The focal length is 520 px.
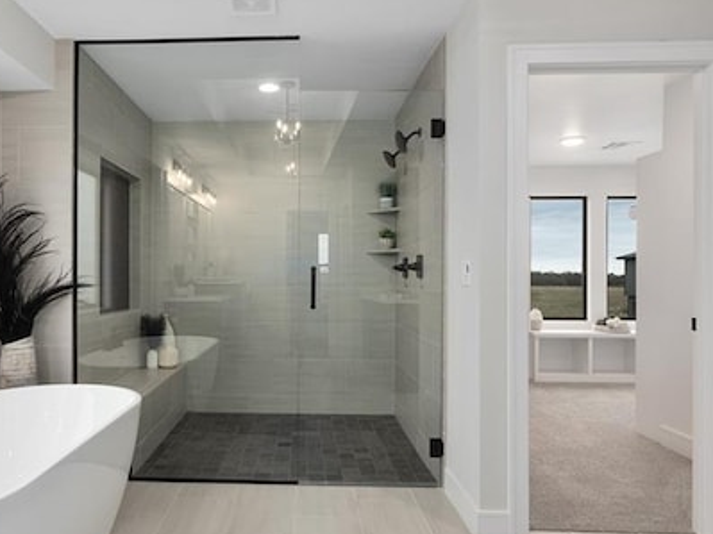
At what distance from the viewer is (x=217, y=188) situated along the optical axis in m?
3.27

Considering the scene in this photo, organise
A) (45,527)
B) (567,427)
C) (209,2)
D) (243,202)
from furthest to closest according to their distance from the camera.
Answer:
1. (567,427)
2. (243,202)
3. (209,2)
4. (45,527)

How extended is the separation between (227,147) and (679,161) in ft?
9.76

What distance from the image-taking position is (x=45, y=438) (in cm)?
216

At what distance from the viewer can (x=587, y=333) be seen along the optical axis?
6201 millimetres

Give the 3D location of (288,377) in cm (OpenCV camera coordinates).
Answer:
(-46, 73, 339)

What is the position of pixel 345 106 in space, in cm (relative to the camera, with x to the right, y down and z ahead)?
(-9, -108, 358)

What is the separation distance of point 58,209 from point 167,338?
3.34 ft

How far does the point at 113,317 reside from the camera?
3035 millimetres

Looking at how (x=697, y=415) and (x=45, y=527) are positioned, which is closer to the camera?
(x=45, y=527)

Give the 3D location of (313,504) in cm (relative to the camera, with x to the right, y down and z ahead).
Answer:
(-23, 122, 264)

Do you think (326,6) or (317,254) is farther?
(317,254)

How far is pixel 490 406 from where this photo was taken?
2.41 metres

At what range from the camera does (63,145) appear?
8.93ft

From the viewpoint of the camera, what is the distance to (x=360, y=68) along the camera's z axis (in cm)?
338

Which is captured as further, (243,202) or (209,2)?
(243,202)

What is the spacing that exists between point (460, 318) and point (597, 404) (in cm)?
312

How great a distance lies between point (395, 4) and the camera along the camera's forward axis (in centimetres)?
259

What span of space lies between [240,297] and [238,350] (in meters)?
0.35

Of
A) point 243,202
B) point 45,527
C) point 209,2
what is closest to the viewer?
point 45,527

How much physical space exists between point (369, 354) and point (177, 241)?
1.55 meters

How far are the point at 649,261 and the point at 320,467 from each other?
2.74m

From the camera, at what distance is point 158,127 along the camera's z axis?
10.7ft
